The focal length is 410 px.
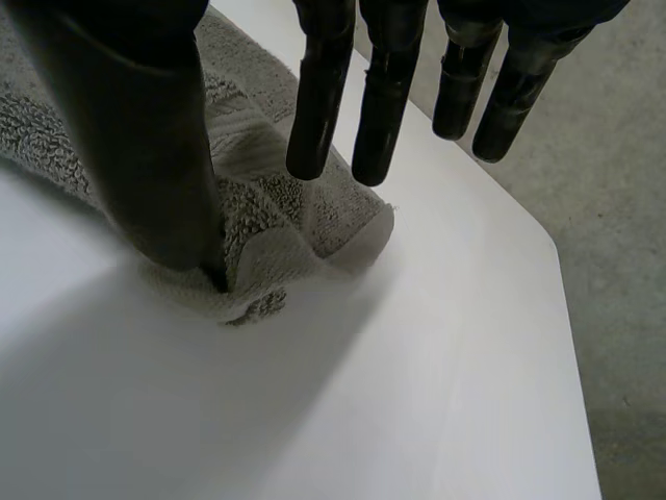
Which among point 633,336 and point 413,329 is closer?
point 413,329

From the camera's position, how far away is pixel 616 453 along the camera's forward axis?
2.429ft

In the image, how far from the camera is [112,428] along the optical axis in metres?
0.116

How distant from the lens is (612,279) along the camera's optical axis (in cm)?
62.7

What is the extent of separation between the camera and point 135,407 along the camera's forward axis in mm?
122

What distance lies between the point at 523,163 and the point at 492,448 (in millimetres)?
502

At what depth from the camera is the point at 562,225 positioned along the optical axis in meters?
0.625

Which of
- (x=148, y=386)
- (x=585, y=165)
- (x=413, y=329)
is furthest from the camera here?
(x=585, y=165)

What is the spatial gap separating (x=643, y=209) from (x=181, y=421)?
2.207ft

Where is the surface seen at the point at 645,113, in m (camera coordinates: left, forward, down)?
(-0.414, 0.531, -0.175)

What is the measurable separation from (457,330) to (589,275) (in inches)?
19.46

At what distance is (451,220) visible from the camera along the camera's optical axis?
0.392 metres

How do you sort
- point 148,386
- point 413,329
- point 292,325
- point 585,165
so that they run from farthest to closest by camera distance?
point 585,165
point 413,329
point 292,325
point 148,386

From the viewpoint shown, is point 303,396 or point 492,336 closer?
point 303,396

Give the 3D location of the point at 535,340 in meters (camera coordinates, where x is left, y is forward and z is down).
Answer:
(-0.172, 0.340, 0.078)

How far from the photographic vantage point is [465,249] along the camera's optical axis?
0.364 metres

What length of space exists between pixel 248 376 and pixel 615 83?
615mm

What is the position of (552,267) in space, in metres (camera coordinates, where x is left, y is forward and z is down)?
(-0.285, 0.521, 0.026)

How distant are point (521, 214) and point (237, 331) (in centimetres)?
55.2

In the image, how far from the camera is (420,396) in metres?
0.204

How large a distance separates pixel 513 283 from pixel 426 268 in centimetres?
14.5

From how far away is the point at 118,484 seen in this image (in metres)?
0.109

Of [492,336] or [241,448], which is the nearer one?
[241,448]
